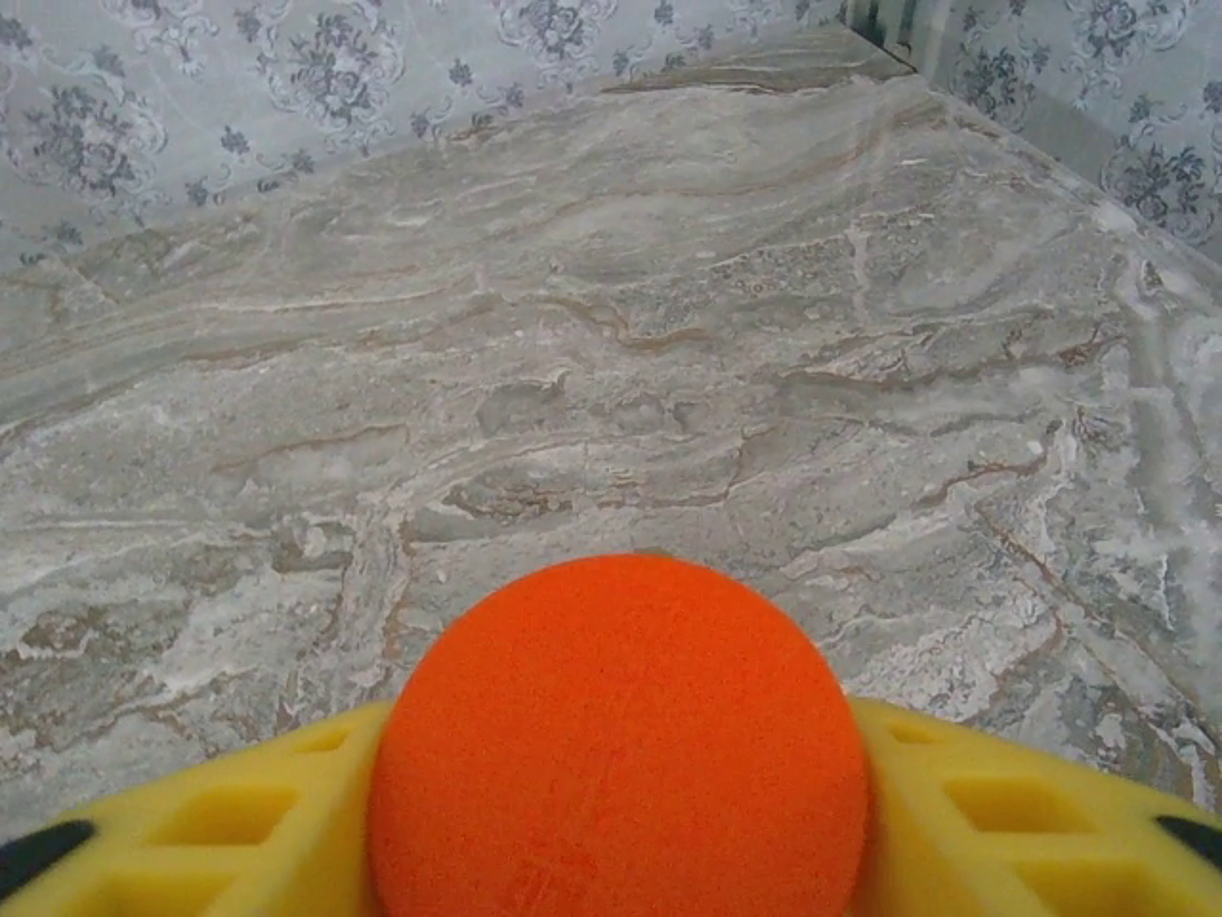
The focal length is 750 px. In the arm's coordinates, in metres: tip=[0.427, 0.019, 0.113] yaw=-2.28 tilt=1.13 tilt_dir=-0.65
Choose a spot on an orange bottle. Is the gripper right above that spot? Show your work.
Orange bottle: at (621, 726)
Going straight down, the gripper lands at: (622, 741)
Error right in the image ≈ 0.002 m
Error up in the image ≈ -0.005 m (measured in the arm's xy plane; from this camera angle, the point appears above the landing spot)
Image right, in the arm's axes = (cos(yaw), sin(yaw)) = (cos(-2.28), sin(-2.28)) = (-0.651, -0.759)
Image up, in the arm's axes = (-sin(yaw), cos(yaw)) = (0.759, -0.651)
Move = error right × image right + error up × image up = 0.002 × (-0.651, -0.759) + (-0.005) × (0.759, -0.651) = (-0.005, 0.002) m
Target = tip + move = (0.427, 0.019) + (-0.005, 0.002) = (0.422, 0.021) m
Distance to move = √((-0.005)² + 0.002²) = 0.005 m
Lined up (within 0.02 m)? 0.005 < 0.02, so yes
